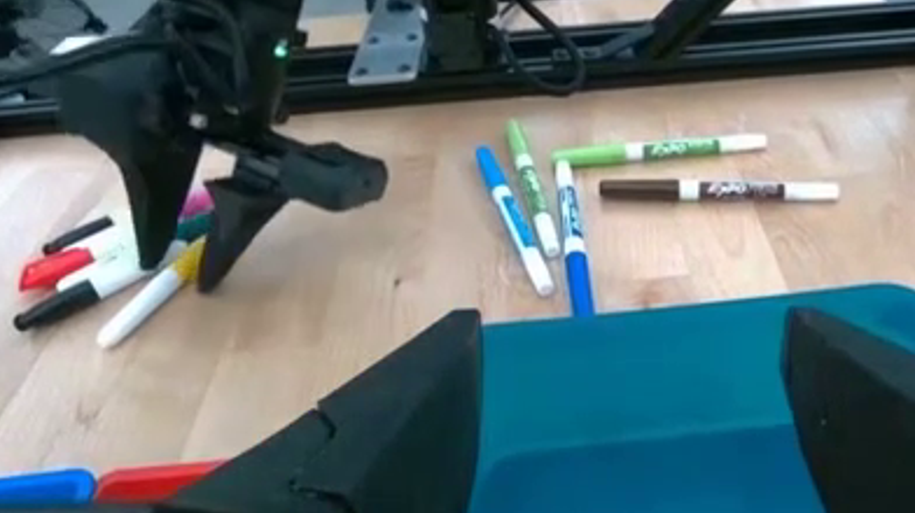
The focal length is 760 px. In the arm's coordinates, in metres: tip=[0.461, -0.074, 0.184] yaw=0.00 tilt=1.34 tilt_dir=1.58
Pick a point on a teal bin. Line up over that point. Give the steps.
Teal bin: at (668, 453)
Going straight down, the gripper lands: below the image
Gap right in the image ≈ 0.026 m
Gap up in the image ≈ 0.119 m
Image right, in the arm's axes = (cos(yaw), sin(yaw)) = (cos(0.00), sin(0.00)) = (1.000, 0.000)
Image up, in the arm's axes = (-sin(yaw), cos(yaw)) = (0.000, 1.000)
Move = gap right × image right + gap up × image up = 0.026 × (1.000, 0.000) + 0.119 × (0.000, 1.000) = (0.026, 0.119) m
Goal = tip + move = (0.461, -0.074) + (0.026, 0.119) = (0.487, 0.045) m
Length of the move = √(0.026² + 0.119²) = 0.122 m
Already lined up (within 0.02 m)? 0.122 ≥ 0.02, so no
